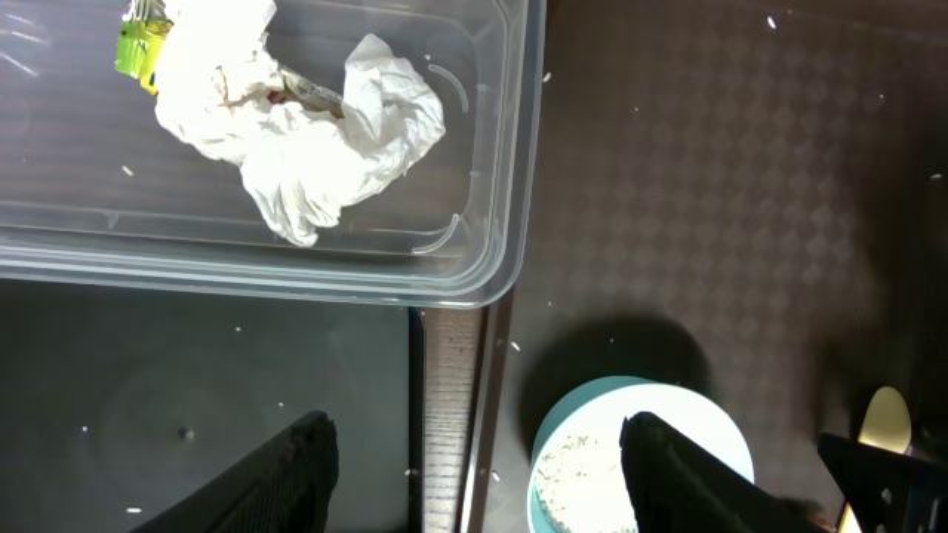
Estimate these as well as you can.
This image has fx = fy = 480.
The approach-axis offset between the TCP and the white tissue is twelve centimetres.
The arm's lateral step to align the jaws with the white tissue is six centimetres left.
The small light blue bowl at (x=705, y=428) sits twenty centimetres from the gripper's fingertips.
